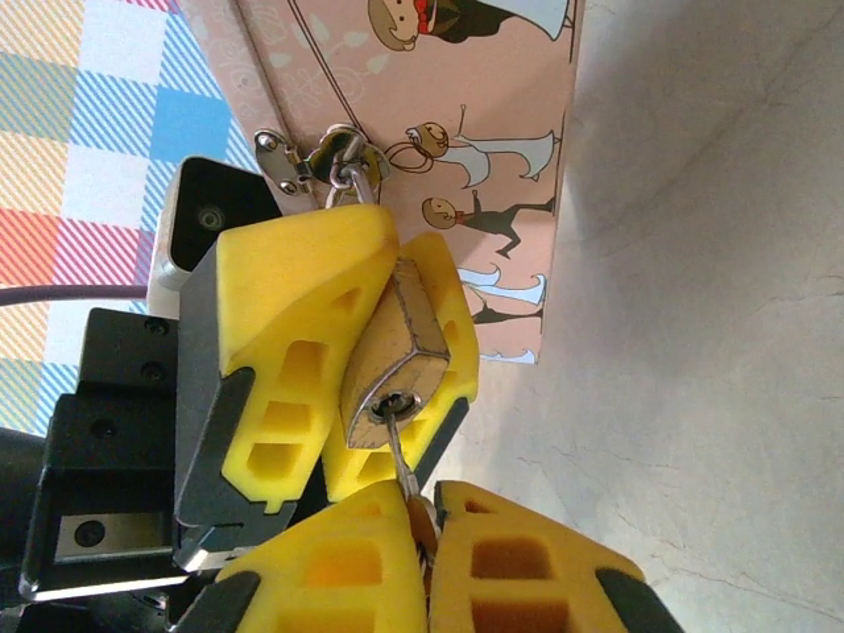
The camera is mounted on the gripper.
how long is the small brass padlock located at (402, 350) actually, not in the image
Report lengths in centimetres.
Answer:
Estimated 3.3 cm.
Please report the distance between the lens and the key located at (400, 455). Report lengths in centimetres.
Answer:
About 9.5 cm.
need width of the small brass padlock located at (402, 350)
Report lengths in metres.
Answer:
Around 0.017 m, I'd say.
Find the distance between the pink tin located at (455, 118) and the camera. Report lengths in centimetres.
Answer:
Roughly 11.8 cm.
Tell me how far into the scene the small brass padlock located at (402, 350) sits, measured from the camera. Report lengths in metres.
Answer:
Depth: 0.088 m.
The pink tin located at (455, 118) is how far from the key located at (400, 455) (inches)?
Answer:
I get 3.0 in.
